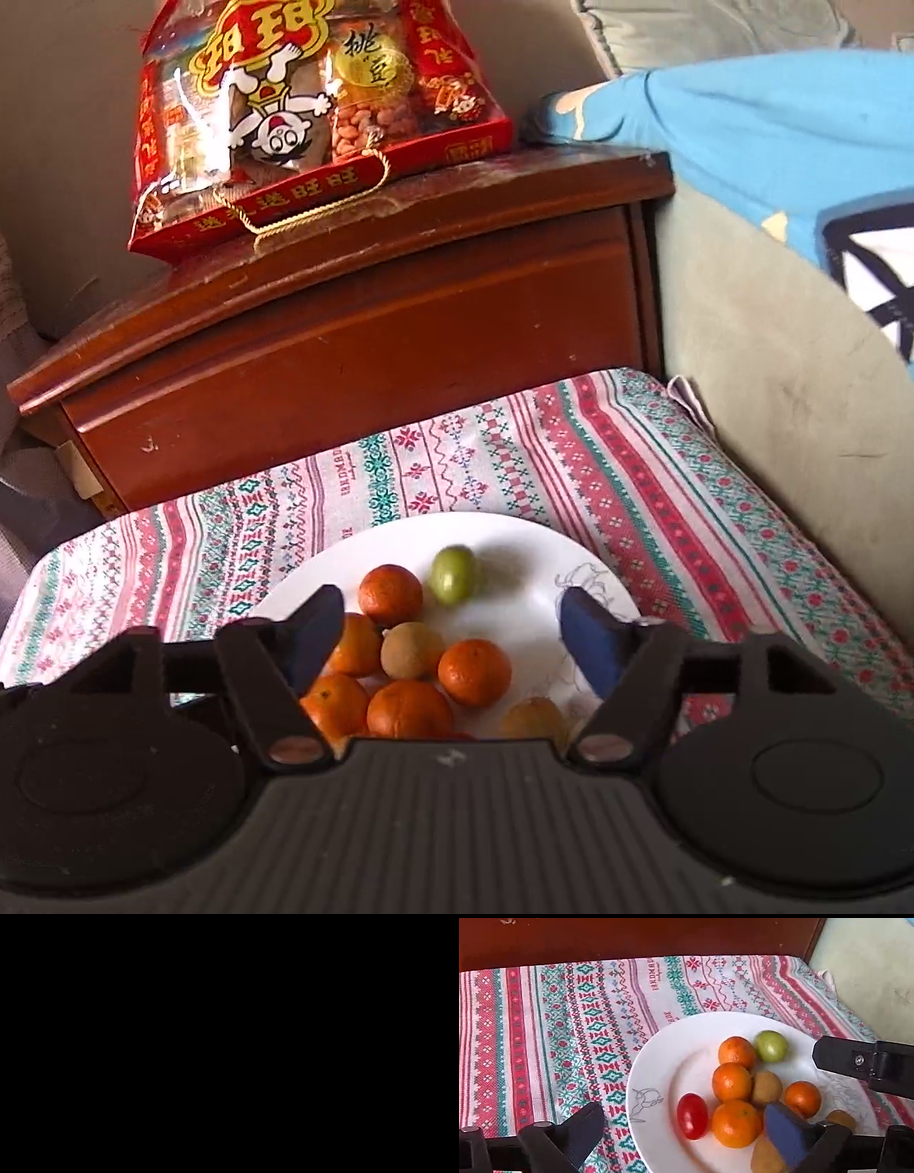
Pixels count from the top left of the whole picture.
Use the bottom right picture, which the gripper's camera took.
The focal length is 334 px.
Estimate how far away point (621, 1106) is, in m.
0.226
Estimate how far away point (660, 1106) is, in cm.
22.3
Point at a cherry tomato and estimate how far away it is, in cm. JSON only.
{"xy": [692, 1116], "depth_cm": 21.1}
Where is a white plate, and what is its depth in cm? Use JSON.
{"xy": [654, 1148], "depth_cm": 19.5}
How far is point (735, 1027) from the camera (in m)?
0.300
